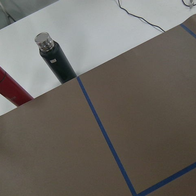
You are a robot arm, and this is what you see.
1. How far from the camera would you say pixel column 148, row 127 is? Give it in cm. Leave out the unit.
49.2
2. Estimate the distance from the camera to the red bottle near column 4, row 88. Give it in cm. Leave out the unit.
60.4
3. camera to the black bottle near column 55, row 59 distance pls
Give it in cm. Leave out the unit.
62.5
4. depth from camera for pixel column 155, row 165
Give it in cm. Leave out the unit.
44.2
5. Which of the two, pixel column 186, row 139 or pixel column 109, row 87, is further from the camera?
pixel column 109, row 87
